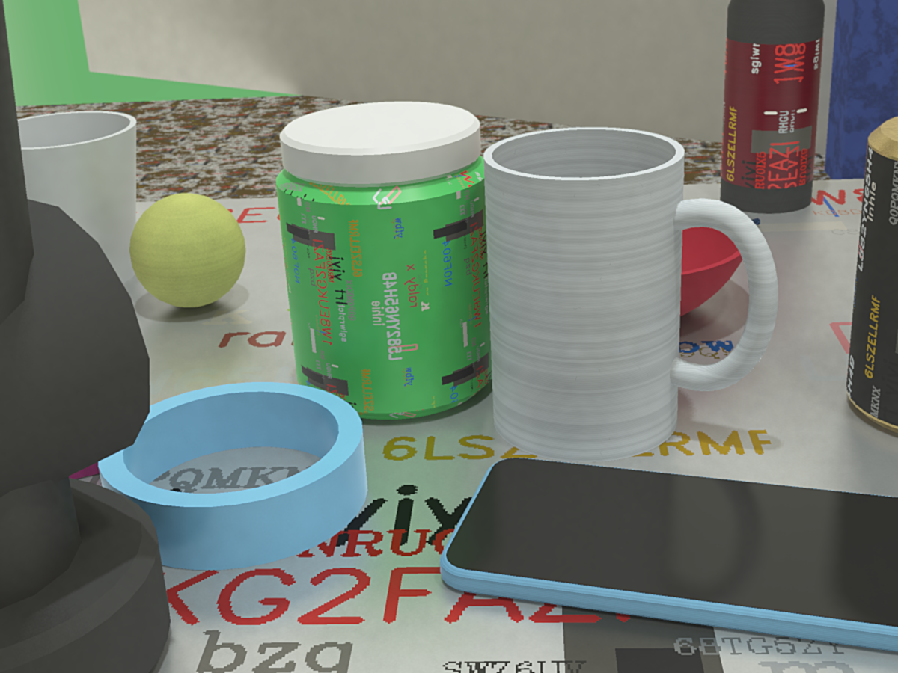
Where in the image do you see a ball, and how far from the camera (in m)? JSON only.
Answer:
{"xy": [187, 250], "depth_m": 0.590}

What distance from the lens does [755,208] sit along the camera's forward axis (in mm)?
717

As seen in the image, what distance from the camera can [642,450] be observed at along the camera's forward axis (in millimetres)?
464

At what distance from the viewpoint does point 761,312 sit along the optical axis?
0.437 m

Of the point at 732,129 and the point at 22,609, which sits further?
the point at 732,129

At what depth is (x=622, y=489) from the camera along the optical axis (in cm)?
42.5

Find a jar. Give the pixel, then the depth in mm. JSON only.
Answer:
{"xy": [387, 256], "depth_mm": 466}

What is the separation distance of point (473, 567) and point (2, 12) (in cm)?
20.9

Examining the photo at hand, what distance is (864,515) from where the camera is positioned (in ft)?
1.321

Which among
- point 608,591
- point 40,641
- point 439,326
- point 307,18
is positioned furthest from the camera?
point 307,18

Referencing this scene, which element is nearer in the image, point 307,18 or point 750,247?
point 750,247

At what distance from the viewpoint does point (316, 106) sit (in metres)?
4.819

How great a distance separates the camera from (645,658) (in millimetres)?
354

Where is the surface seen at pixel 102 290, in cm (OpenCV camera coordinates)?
(-9.2, -1.2, 33.0)

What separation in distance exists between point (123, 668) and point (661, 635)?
6.06 inches

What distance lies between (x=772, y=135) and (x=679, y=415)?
0.268 metres

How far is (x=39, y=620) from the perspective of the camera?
32.7cm

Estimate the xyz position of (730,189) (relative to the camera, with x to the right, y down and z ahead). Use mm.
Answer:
(165, -86, 725)

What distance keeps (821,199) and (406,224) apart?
1.196ft
